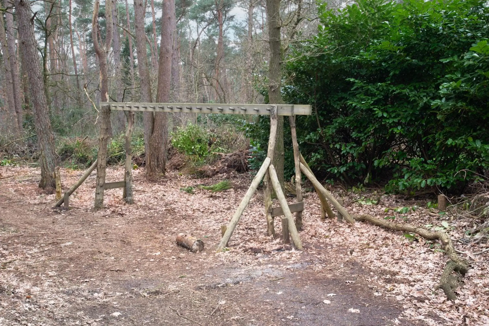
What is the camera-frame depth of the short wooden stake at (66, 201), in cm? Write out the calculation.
Opposite edges: (66, 192), (65, 209)
Actual span parallel to the image plane: about 39.2 cm
Apparent span = sqrt((66 - 65)^2 + (209 - 192)^2) = 17 px
Focal length: about 380 px
Distance = focal length * actual span / apparent span = 380 * 39.2 / 17 = 876.2 cm
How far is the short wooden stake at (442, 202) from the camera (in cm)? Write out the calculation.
Opposite edges: (442, 194), (442, 210)
Actual span parallel to the image plane: about 26.9 cm
Apparent span = 210 - 194 = 16 px
Distance = focal length * actual span / apparent span = 380 * 26.9 / 16 = 638.9 cm
